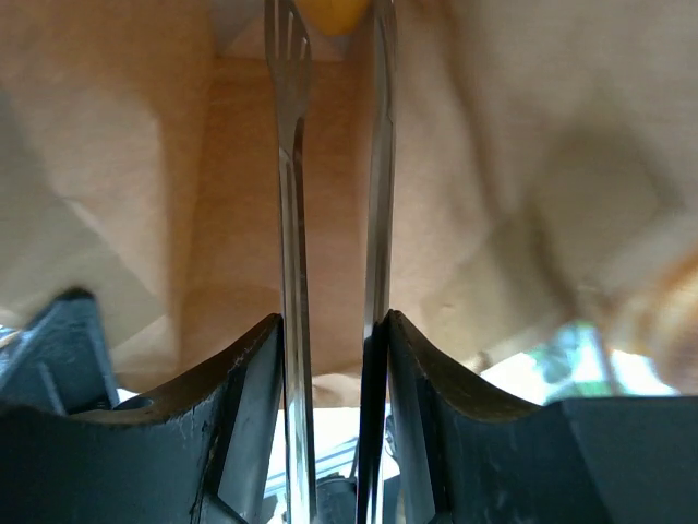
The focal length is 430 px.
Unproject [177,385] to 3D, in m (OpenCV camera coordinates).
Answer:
(-0.035, 0.024, 0.086)

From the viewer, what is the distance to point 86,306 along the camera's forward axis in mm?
179

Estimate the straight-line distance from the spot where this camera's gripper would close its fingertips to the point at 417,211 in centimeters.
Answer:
8.2

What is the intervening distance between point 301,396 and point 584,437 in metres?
0.12

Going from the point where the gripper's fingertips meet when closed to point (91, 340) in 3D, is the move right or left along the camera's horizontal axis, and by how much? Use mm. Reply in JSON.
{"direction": "left", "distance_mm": 109}

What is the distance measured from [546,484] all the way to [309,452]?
11.2cm

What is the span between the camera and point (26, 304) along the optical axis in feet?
0.55

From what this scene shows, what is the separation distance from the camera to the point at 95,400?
0.673 feet

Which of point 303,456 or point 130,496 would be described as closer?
point 130,496

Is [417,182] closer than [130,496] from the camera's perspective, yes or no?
No

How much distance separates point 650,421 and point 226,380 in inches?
2.90

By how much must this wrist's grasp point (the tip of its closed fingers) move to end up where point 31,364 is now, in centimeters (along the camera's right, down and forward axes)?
(-12.8, 2.2, 2.8)

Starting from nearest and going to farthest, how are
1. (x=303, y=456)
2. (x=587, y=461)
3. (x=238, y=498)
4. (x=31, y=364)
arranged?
1. (x=587, y=461)
2. (x=238, y=498)
3. (x=303, y=456)
4. (x=31, y=364)

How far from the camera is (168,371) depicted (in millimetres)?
225

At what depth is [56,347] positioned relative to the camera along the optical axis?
180mm

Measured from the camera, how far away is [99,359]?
0.644ft

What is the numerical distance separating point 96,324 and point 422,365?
15.6cm

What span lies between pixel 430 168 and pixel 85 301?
160mm

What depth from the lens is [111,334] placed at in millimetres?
199

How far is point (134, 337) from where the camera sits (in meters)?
0.21

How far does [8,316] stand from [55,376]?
0.113 feet

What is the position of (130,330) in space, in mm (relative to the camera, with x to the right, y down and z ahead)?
(-104, 31, 203)

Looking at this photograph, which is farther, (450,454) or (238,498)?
(238,498)

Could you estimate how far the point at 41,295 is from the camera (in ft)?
0.55

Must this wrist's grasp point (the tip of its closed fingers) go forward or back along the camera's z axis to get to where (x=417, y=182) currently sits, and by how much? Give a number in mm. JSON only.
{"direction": "forward", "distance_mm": 54}

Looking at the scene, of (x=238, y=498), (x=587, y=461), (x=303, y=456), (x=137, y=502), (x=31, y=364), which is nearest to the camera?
(x=587, y=461)

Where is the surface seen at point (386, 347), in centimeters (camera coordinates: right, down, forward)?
(1.1, 2.7, 13.9)
